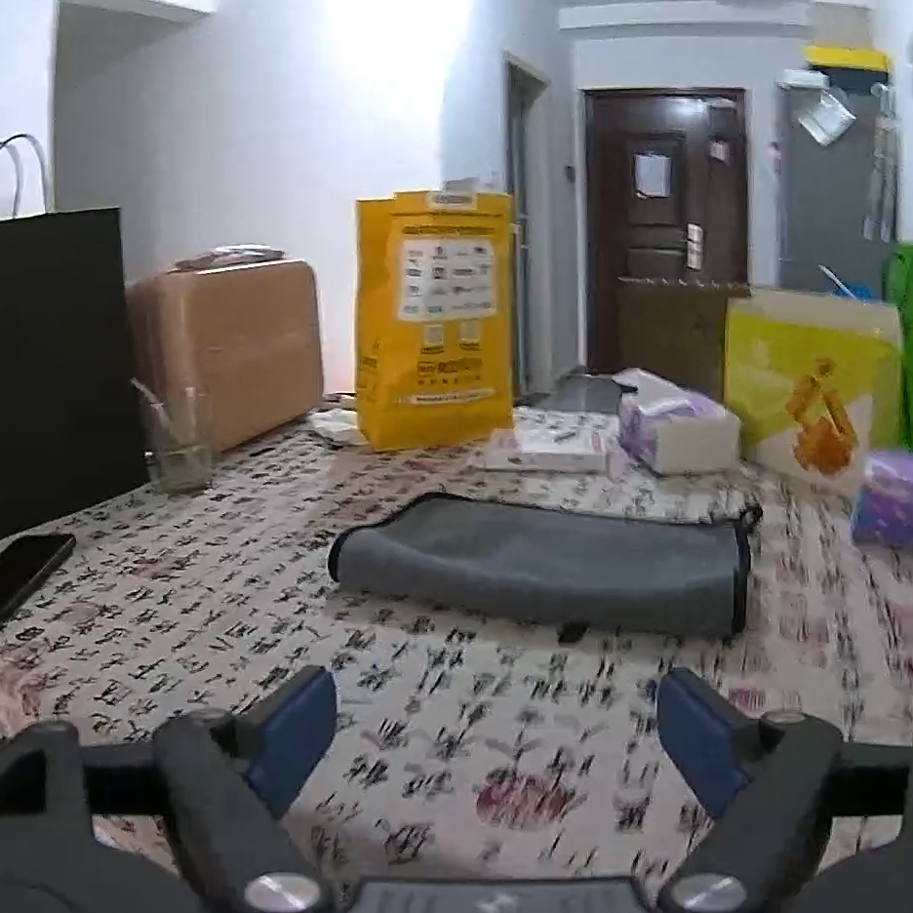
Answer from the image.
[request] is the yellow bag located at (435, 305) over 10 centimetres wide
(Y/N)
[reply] Y.
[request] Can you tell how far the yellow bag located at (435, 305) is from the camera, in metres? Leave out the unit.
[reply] 0.797
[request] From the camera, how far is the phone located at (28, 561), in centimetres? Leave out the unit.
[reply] 54.8
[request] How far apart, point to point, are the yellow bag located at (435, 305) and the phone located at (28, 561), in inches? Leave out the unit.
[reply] 20.0
